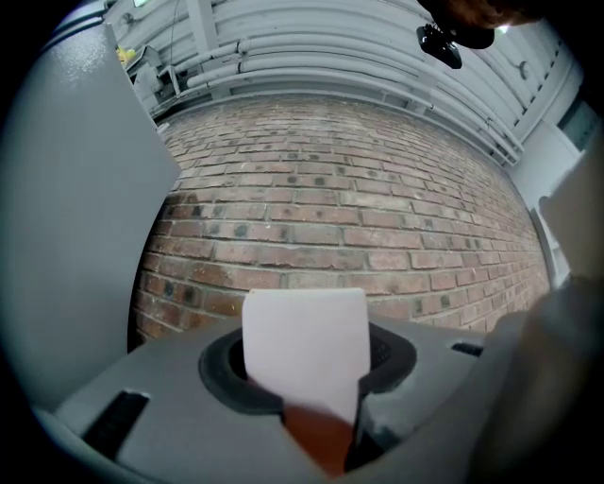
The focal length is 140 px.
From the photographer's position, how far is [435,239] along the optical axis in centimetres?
34.0

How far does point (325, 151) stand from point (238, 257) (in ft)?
1.494

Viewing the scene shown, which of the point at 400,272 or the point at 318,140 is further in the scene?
the point at 318,140

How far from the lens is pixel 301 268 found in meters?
0.307

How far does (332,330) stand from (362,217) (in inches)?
13.27

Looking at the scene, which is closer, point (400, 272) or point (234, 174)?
point (400, 272)

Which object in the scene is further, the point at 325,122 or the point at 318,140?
the point at 325,122

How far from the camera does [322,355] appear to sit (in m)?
0.068

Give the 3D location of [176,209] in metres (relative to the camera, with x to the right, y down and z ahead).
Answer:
(-0.415, -0.100, 0.365)

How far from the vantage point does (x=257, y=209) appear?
0.364m

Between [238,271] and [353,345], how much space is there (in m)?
0.290

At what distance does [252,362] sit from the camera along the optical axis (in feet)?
0.213

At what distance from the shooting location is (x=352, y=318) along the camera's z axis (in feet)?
0.249

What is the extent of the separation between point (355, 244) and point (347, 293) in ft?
0.877

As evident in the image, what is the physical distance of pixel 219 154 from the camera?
46.6cm

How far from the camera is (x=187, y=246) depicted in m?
0.319

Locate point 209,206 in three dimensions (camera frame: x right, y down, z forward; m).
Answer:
(-0.276, -0.099, 0.368)

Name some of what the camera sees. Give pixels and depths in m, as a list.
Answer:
- folder (307,351): 0.069 m
